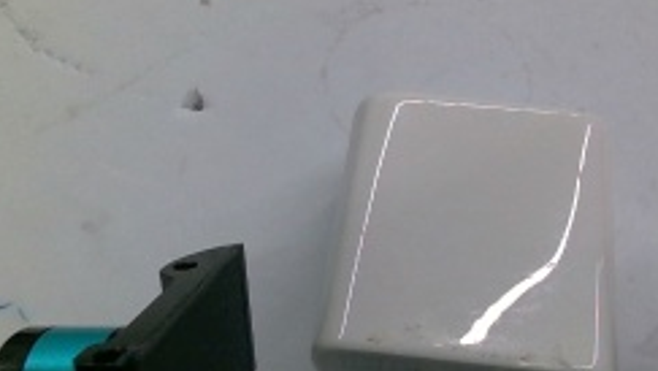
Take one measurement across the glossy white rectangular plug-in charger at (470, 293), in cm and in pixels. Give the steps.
True size ≈ 4.2 cm
Edge pixels: (334, 278), (609, 309)
Apparent size = √((609 - 334)² + (309 - 278)²) = 277 px
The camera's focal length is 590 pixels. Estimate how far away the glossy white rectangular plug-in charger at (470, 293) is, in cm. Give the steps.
Depth = focal length × true size / apparent size = 590 × 4.2 / 277 = 8.9 cm
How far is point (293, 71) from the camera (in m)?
0.141
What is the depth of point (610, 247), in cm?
9.4
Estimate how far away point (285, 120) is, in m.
0.135
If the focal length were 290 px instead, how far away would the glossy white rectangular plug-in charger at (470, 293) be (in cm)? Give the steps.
Depth = focal length × true size / apparent size = 290 × 4.2 / 277 = 4.4 cm
